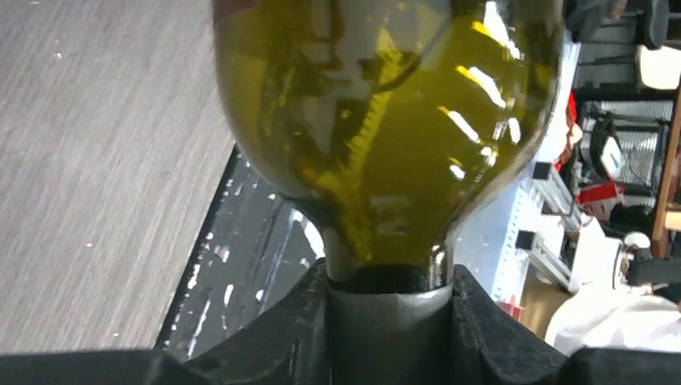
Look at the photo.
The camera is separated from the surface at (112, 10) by 0.26 m.
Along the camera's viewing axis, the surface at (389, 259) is 0.10 m out.
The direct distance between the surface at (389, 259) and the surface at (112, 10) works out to 0.23 m.
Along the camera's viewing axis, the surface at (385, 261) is 0.10 m out.
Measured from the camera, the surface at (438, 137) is 0.09 m away.
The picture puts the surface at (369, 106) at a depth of 0.09 m.
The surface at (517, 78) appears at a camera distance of 0.09 m.
